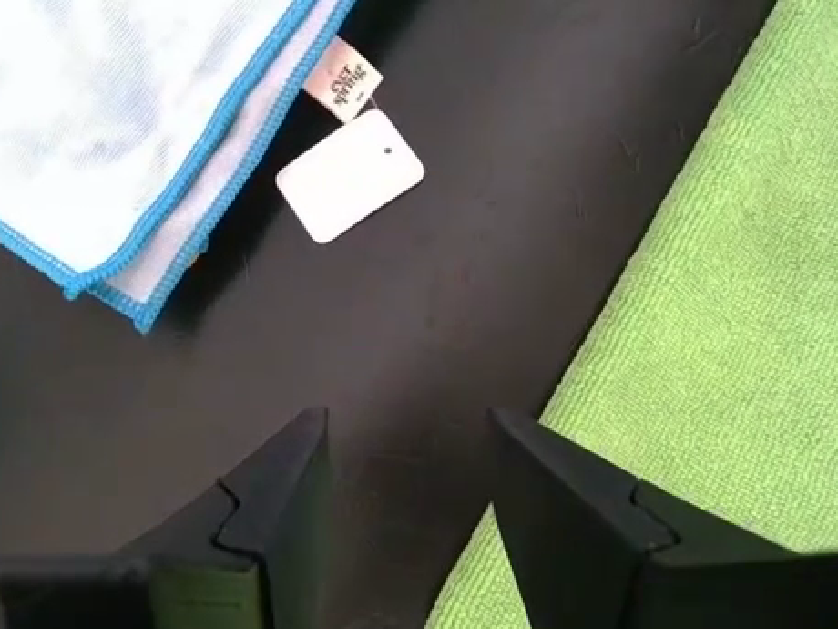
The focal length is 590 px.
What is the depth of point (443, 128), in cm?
23.1
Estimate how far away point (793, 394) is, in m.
0.197
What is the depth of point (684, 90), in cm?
22.5
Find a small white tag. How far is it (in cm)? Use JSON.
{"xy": [345, 79], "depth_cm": 23.1}
